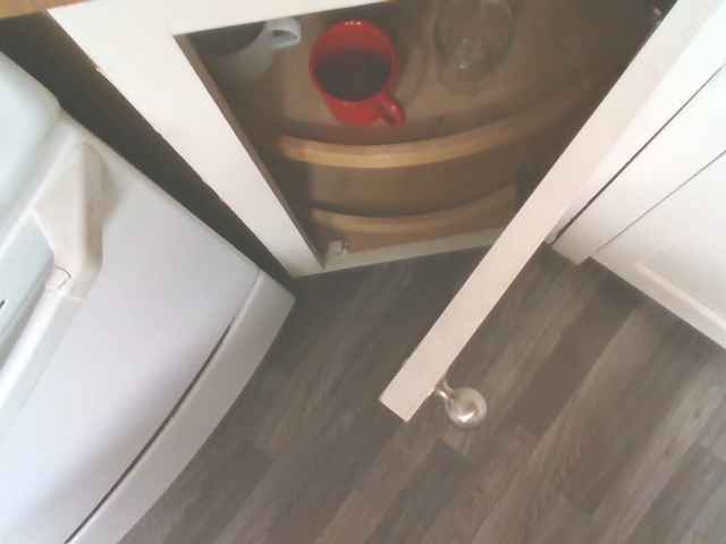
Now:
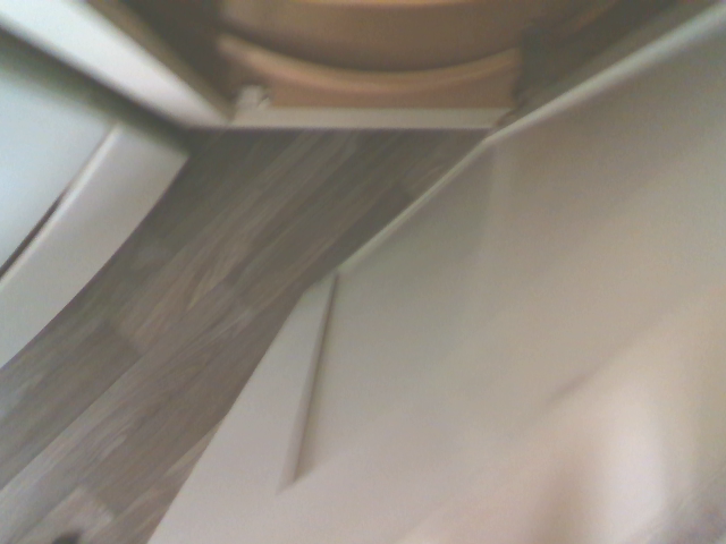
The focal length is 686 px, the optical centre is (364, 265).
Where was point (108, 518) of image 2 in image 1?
out of view
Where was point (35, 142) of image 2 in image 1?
[225, 279]
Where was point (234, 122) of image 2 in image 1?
[325, 269]
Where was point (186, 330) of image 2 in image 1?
[305, 436]
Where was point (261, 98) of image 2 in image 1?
[341, 248]
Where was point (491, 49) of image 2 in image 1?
[497, 186]
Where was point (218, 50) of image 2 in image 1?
[313, 219]
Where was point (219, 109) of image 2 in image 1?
[317, 257]
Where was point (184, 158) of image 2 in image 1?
[293, 301]
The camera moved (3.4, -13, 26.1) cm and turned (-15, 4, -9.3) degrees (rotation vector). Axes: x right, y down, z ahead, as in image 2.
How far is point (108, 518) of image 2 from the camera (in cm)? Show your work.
Same point in image 1: out of view, so can't triangulate
Depth by eye: about 92.2 cm
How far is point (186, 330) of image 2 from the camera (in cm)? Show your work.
Same point in image 1: (305, 436)
Lens distortion: small
With the camera's turn undone = (305, 436) rotated by (15, -4, 9.3) degrees = (247, 239)
Shift in y = 239 - 330 = -91 px
Pixels from centre = 239 - 265 = -26 px
Depth = (focal length * move down - pixels from centre * move ahead) / shift = (686 * (-13) - (-26) * 26.1) / (-91) = (-8918 - (-678.6)) / (-91) = -8239.4 / (-91) = 90.5 cm
